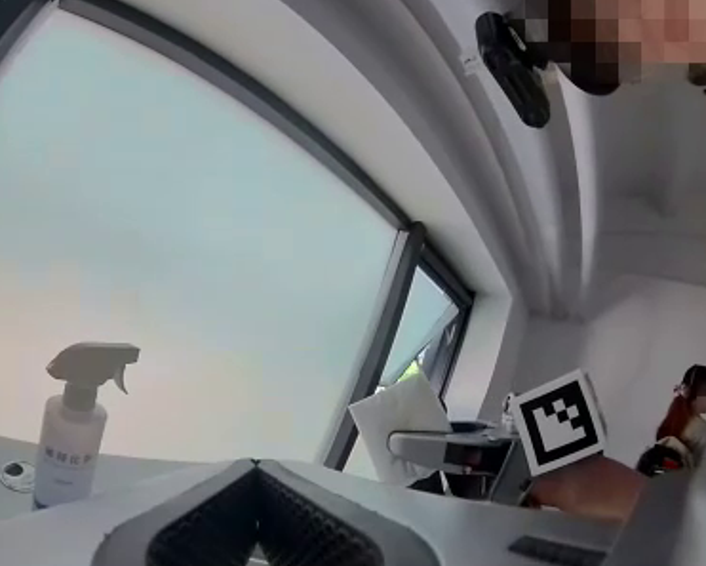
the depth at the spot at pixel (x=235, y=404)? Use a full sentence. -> The spot at pixel (x=235, y=404) lies at roughly 85 centimeters from the camera.
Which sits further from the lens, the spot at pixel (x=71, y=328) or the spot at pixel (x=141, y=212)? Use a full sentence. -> As for the spot at pixel (x=141, y=212) and the spot at pixel (x=71, y=328), the farther away is the spot at pixel (x=141, y=212).
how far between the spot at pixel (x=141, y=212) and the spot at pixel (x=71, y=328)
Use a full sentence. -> The spot at pixel (x=71, y=328) lies at a distance from the spot at pixel (x=141, y=212) of about 36 centimeters.
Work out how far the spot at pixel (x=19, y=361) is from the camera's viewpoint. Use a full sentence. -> The spot at pixel (x=19, y=361) has a depth from the camera of 36 centimeters.
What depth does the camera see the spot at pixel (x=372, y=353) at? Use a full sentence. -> The photo places the spot at pixel (x=372, y=353) at a depth of 130 centimeters.
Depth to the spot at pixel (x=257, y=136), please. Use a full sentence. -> The spot at pixel (x=257, y=136) lies at roughly 87 centimeters from the camera.
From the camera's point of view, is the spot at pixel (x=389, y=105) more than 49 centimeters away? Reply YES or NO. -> YES
